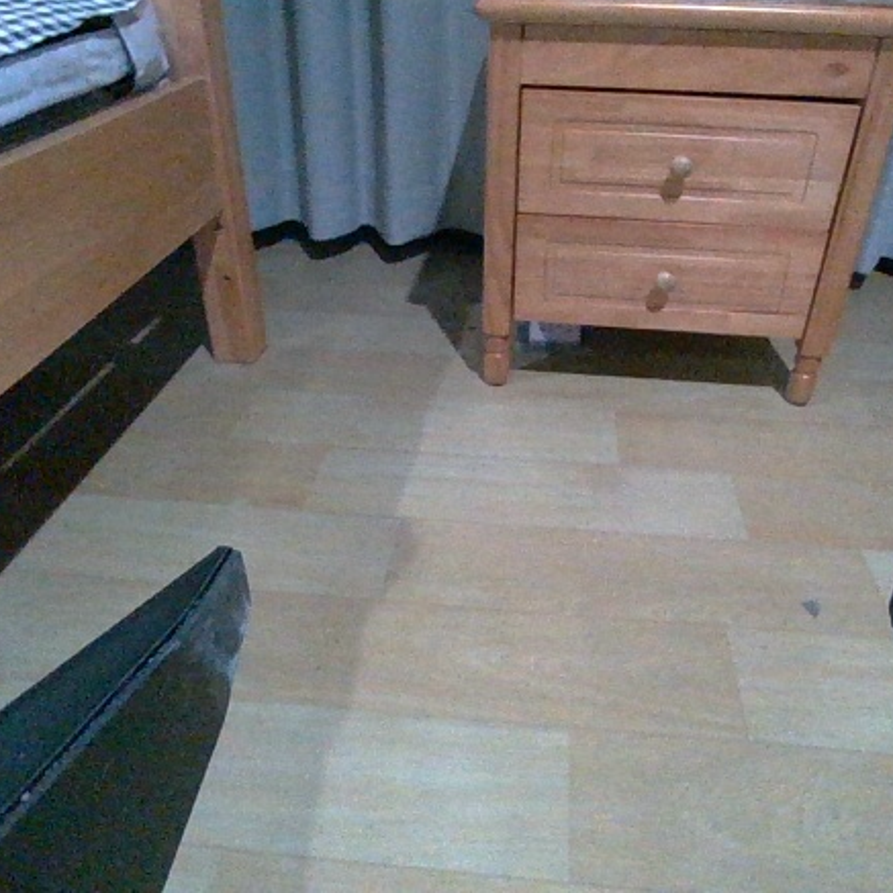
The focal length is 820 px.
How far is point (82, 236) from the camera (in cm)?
71.5
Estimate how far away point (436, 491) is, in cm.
92.0
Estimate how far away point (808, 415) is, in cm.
107.4
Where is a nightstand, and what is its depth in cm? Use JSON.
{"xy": [691, 125], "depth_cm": 92.1}
